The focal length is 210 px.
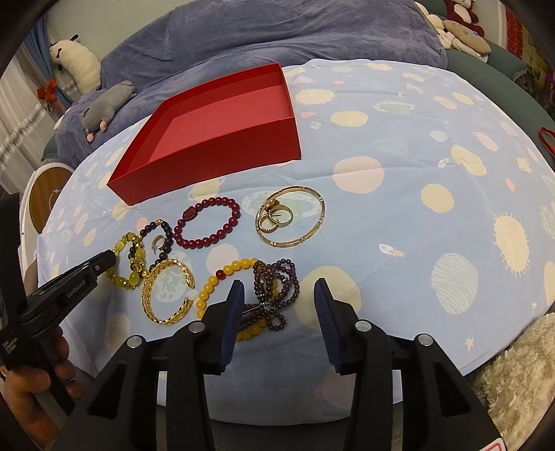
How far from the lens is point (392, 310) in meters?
0.123

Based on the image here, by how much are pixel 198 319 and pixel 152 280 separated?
68 mm

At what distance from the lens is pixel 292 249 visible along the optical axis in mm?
164

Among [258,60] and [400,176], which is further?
[258,60]

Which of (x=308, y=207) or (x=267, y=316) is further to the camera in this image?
(x=308, y=207)

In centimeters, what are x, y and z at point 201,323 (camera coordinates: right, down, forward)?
(-3.2, 3.6, 7.8)

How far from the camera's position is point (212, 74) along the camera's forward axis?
714 mm

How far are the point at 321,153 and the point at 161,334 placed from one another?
230 mm

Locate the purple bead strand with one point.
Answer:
(278,295)

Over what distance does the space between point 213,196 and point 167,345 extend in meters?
0.167

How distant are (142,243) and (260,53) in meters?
0.938

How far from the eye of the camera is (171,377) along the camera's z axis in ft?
0.162

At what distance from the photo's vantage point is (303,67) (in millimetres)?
370

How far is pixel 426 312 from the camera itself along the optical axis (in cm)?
11.5

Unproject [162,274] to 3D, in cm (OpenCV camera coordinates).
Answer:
(-11.0, 3.8, 17.8)

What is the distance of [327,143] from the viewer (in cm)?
21.7

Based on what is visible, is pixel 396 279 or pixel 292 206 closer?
pixel 396 279

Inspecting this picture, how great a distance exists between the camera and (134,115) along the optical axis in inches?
30.03
